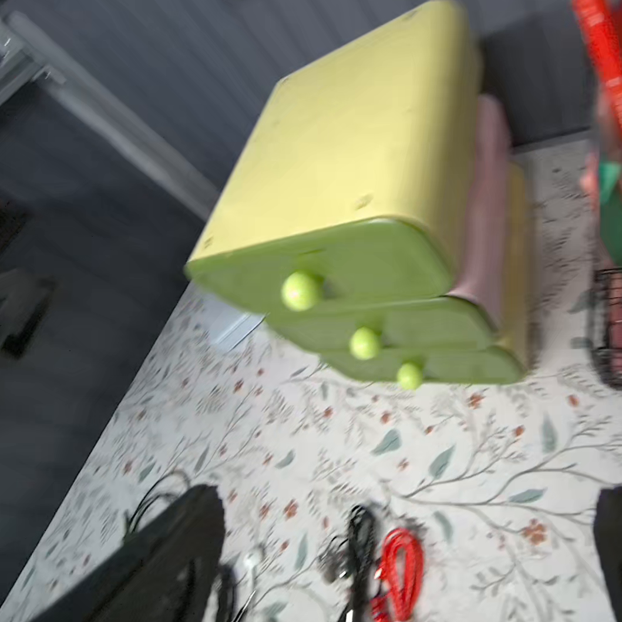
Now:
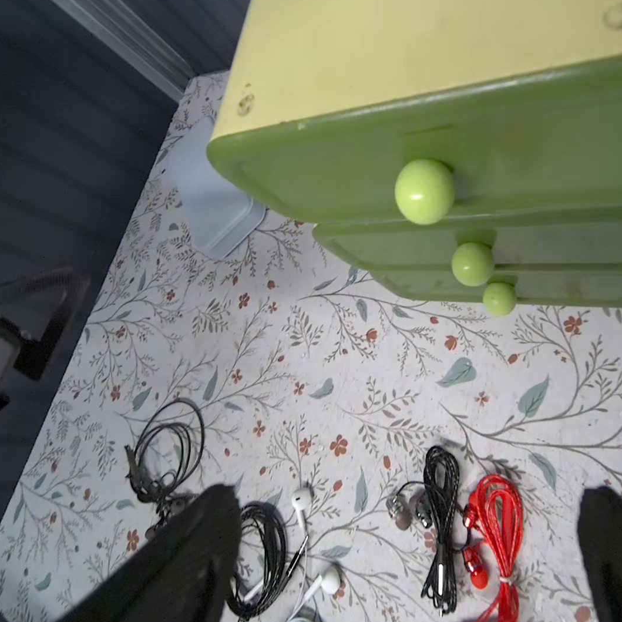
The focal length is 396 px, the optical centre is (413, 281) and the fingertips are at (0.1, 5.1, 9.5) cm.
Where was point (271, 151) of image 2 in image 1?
[221, 268]
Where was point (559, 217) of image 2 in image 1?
[398, 307]
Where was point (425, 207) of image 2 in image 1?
[302, 300]
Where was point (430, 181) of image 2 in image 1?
[303, 284]
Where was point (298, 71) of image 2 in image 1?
[237, 224]
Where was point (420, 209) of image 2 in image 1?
[299, 301]
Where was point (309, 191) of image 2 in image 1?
[247, 292]
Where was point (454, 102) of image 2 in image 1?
[295, 242]
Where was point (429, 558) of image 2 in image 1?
[343, 608]
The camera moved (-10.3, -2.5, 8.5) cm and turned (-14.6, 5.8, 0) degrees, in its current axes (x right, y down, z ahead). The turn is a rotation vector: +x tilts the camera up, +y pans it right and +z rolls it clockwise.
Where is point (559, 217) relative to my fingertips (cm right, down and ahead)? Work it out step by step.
In image 1: (398, 307)
Lens distortion: small
With the camera's turn undone = (398, 307) rotated by (14.6, -5.8, 0) degrees = (357, 205)
Parallax in x = 357 - 559 = -202 px
Pixels from centre = 357 - 413 = -56 px
Depth = (focal length · move right - pixels from centre · move ahead) / parallax = (396 · (-10.3) - (-56) · 8.5) / (-202) = (-4078.8 - (-476)) / (-202) = -3602.8 / (-202) = 17.8 cm
Right of the camera ≈ 6.6 cm
Down from the camera ≈ -2.7 cm
Offset = (right, down, depth) - fingertips = (6.6, -2.7, 17.8) - (0.1, 5.1, 9.5) = (6.5, -7.8, 8.3) cm
Would the fingertips close on that exact spot? no
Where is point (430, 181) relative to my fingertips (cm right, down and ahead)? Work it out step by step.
In image 1: (303, 284)
Lens distortion: small
With the camera's turn undone = (303, 284) rotated by (14.6, -5.8, 0) degrees = (254, 179)
Parallax in x = 254 - 430 = -176 px
Pixels from centre = 254 - 413 = -159 px
Depth = (focal length · move right - pixels from centre · move ahead) / parallax = (396 · (-10.3) - (-159) · 8.5) / (-176) = (-4078.8 - (-1351.5)) / (-176) = -2727.3 / (-176) = 15.5 cm
Right of the camera ≈ 0.7 cm
Down from the camera ≈ -3.6 cm
Offset = (right, down, depth) - fingertips = (0.7, -3.6, 15.5) - (0.1, 5.1, 9.5) = (0.6, -8.7, 6.0) cm
Would the fingertips close on that exact spot? no
